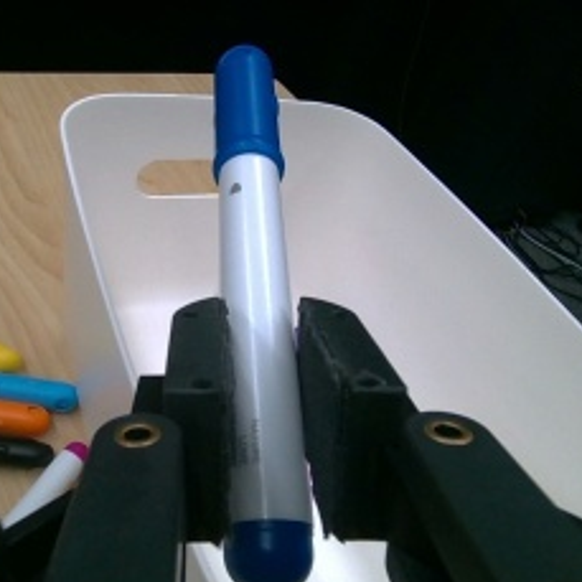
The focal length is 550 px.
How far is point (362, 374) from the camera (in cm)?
7.5
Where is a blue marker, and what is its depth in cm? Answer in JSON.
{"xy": [270, 540], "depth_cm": 8.1}
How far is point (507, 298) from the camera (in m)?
0.250
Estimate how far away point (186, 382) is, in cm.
7.5
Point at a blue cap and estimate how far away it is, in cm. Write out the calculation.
Location: (247, 105)
Edge pixels: (217, 113), (278, 113)
Apparent size = 278 - 217 = 61 px
Physical size ~ 1.8 cm
Depth = focal length * physical size / apparent size = 550 * 1.8 / 61 = 16.2 cm
